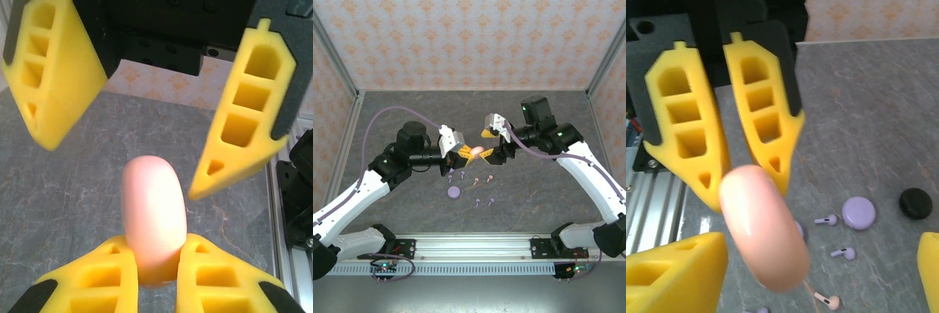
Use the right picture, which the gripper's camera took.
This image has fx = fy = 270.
gripper aperture needed for the black disc at column 915, row 202, in cm? 4.9
how far away is the lilac disc at column 859, row 212 from the black disc at column 915, row 202
(in cm) 8.6
How much is the distance from the pink bud at column 828, row 299 to the lilac bud at column 825, row 219, in cm? 10.4
